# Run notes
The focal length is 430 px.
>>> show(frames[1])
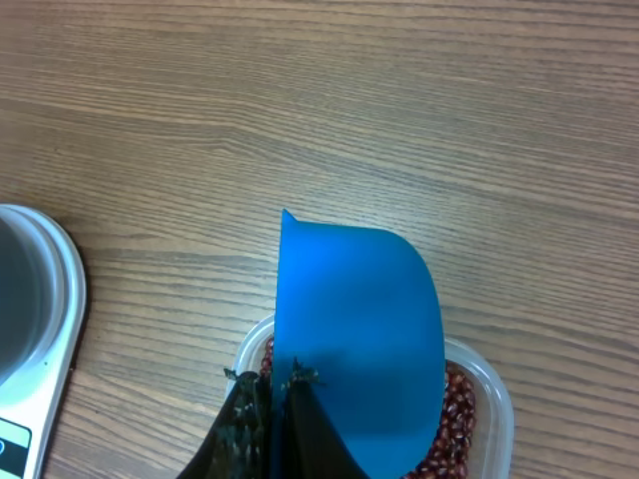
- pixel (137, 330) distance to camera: 34 cm
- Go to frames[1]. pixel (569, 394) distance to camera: 31 cm
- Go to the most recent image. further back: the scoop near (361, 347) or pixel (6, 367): pixel (6, 367)
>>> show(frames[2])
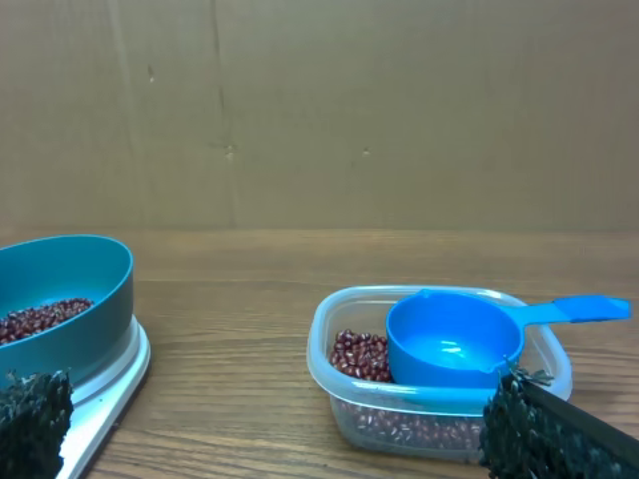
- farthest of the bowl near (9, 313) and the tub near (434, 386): the bowl
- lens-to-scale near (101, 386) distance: 31 cm
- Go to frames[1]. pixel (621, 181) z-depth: 32 cm
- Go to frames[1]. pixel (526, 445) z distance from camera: 31 cm
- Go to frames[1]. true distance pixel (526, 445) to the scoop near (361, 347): 27 cm
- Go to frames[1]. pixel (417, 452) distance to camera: 11 cm
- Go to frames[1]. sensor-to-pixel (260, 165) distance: 35 cm
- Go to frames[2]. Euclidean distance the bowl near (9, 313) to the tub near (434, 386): 36 cm
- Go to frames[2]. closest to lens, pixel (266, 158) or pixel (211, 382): pixel (211, 382)
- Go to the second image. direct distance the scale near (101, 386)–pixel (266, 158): 38 cm
